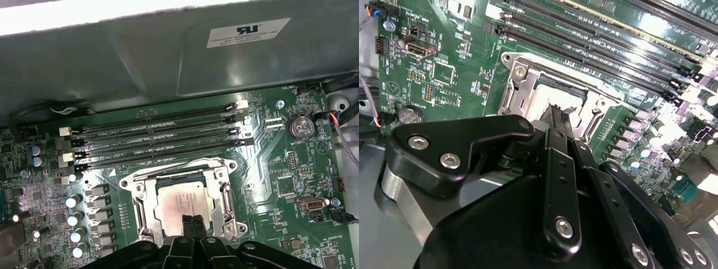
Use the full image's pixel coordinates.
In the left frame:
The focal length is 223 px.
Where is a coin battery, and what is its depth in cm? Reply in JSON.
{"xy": [301, 125], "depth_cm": 19.2}
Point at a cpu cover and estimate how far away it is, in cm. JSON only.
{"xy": [180, 177], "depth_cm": 18.7}
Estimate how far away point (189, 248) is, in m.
0.099
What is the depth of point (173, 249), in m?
0.099
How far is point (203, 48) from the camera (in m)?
0.099
